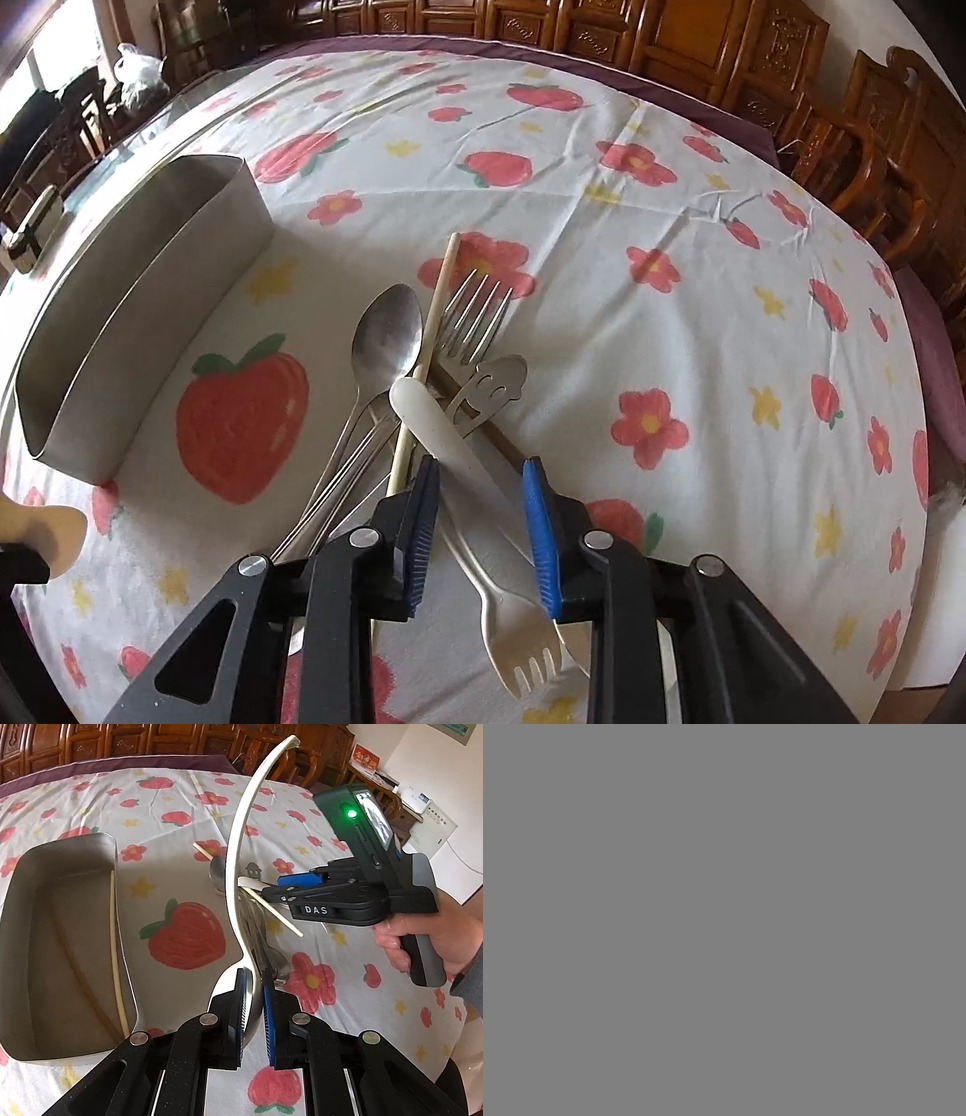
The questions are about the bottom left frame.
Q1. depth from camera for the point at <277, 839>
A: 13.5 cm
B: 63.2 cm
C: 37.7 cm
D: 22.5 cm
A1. C

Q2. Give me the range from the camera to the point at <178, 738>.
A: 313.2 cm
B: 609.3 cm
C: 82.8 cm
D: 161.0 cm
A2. C

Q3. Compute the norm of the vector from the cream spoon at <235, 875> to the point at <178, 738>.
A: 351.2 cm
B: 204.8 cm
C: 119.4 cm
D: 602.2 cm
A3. C

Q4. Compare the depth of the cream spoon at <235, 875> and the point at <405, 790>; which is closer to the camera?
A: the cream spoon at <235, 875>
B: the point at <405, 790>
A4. A

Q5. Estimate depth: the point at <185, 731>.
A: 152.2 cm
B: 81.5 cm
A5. B

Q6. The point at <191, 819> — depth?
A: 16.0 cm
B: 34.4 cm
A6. B

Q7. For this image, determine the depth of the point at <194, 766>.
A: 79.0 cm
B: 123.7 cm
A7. A

